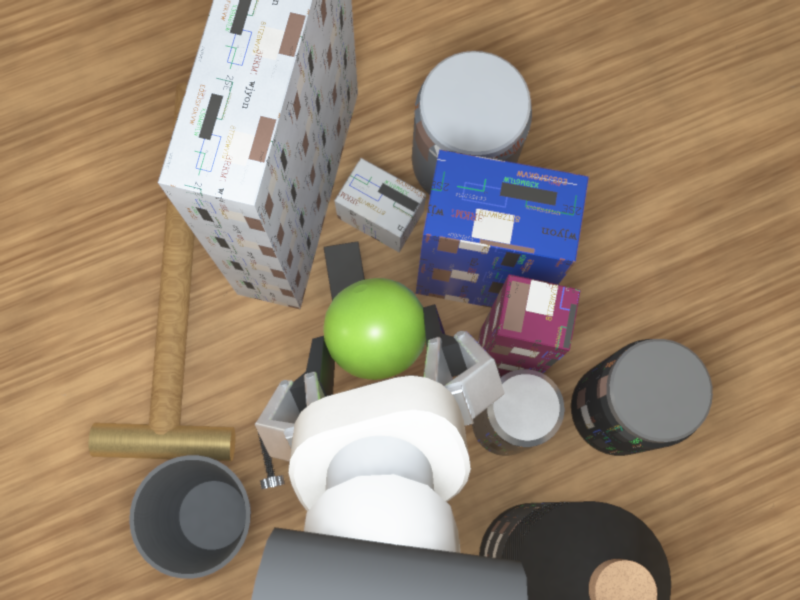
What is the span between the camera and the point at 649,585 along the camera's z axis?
0.487m

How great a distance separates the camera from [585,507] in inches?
22.24

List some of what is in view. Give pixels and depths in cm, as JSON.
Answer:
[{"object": "box", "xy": [529, 325], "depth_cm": 62.2}, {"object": "jar", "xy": [470, 112], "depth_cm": 73.1}]

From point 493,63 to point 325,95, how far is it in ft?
0.437

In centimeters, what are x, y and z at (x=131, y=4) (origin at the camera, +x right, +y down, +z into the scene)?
(-23.7, -26.1, 88.3)

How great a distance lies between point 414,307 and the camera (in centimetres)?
56.5

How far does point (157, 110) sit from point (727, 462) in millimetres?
560

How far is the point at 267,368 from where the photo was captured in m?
0.819

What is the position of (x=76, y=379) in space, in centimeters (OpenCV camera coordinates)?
(-26.4, 6.5, 81.5)

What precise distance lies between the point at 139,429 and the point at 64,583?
134 millimetres

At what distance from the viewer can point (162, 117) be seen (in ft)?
2.827

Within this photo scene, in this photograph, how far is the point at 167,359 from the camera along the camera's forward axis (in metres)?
0.794

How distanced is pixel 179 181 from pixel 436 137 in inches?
9.54

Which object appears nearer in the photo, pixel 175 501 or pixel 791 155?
pixel 175 501

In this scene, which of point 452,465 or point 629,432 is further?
point 629,432

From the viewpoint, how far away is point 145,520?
2.360 ft

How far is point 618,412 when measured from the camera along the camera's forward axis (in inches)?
26.62

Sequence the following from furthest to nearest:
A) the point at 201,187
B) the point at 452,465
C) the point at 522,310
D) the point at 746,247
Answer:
the point at 746,247, the point at 522,310, the point at 201,187, the point at 452,465
